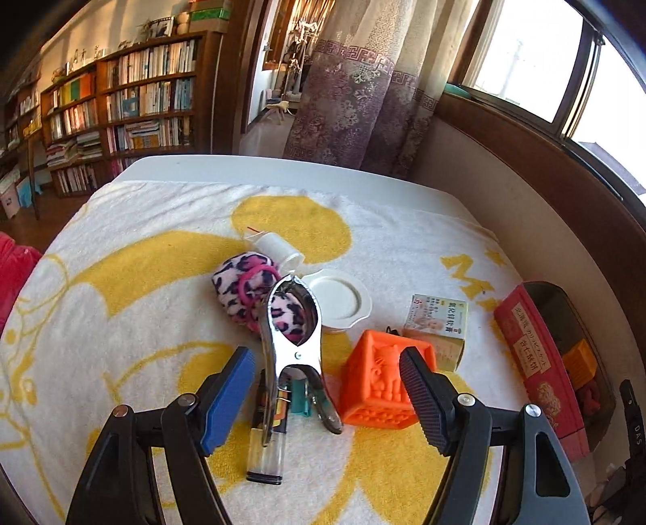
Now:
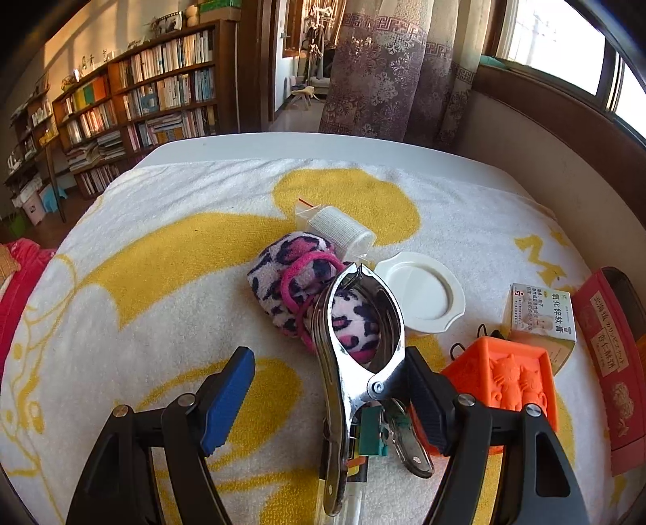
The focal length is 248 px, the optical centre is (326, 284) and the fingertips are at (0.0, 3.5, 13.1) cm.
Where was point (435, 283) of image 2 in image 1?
[348, 293]
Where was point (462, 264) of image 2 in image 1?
[382, 279]
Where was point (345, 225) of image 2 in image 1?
[279, 248]
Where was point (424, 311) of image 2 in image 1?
[335, 312]
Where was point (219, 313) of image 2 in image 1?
[186, 309]
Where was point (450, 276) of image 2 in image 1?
[362, 287]
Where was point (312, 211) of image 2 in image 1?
[257, 236]
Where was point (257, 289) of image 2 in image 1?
[220, 286]
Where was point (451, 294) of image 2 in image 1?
[360, 301]
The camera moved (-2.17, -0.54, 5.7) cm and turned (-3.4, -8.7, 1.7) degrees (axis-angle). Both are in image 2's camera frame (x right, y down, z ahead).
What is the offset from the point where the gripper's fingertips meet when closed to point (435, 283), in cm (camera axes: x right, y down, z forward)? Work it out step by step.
Match in image 1: (348, 293)
Lens distortion: too large to triangulate
Estimated depth ~ 15.9 cm
Right of the camera ~ 7.5 cm
Down from the camera ~ 0.0 cm
From the fingertips = (right, down, depth) - fingertips = (7.5, 0.0, 15.9) - (0.0, 3.5, 13.1) = (7.5, -3.5, 2.8) cm
Between the fingers? no
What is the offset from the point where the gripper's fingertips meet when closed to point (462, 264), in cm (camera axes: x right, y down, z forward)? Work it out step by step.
Match in image 1: (382, 279)
Lens distortion: too large to triangulate
Estimated depth ~ 19.9 cm
Right of the camera ~ 12.3 cm
Down from the camera ~ -1.8 cm
From the fingertips = (right, down, depth) - fingertips = (12.3, -1.8, 19.9) - (0.0, 3.5, 13.1) = (12.3, -5.3, 6.8) cm
Between the fingers? no
